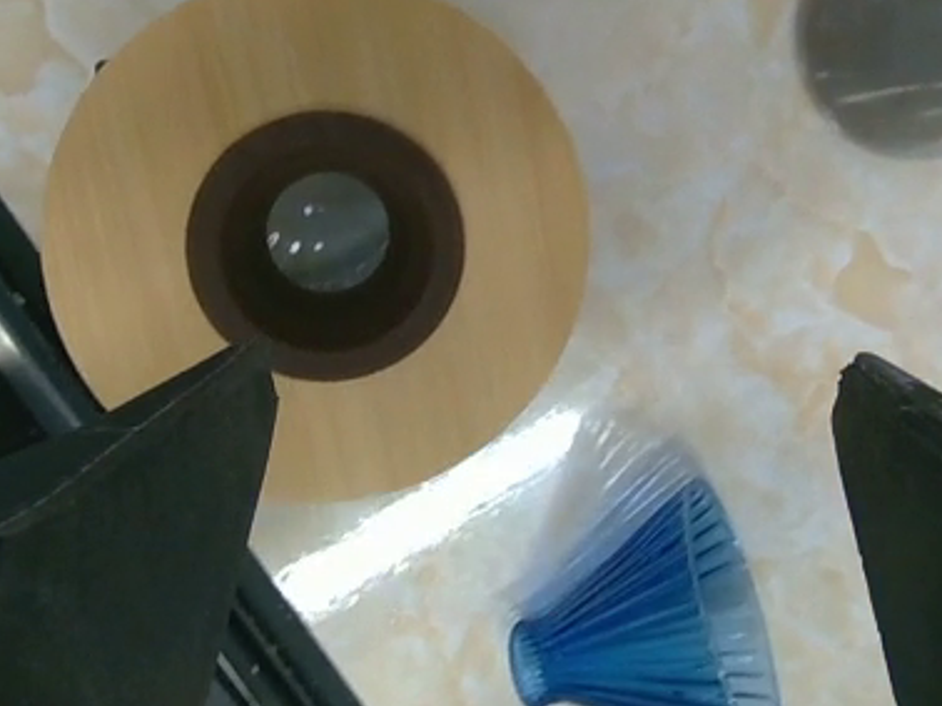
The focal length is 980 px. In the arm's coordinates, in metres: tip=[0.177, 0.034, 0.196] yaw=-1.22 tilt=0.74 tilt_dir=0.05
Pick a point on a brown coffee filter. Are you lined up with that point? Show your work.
Brown coffee filter: pixel (292, 76)
Spot straight below the gripper: (463, 282)
Error right in the picture ≈ -0.036 m
Error up in the picture ≈ 0.046 m
Picture right, in the arm's axes = (cos(yaw), sin(yaw)) = (cos(-1.22), sin(-1.22)) = (0.344, -0.939)
Picture up, in the arm's axes = (-sin(yaw), cos(yaw)) = (0.939, 0.344)
Move = error right × picture right + error up × picture up = -0.036 × (0.344, -0.939) + 0.046 × (0.939, 0.344) = (0.031, 0.050) m
Target = tip + move = (0.177, 0.034) + (0.031, 0.050) = (0.208, 0.084) m
Distance to move = √(0.031² + 0.050²) = 0.059 m
Lined up (within 0.02 m)? 0.059 ≥ 0.02, so no
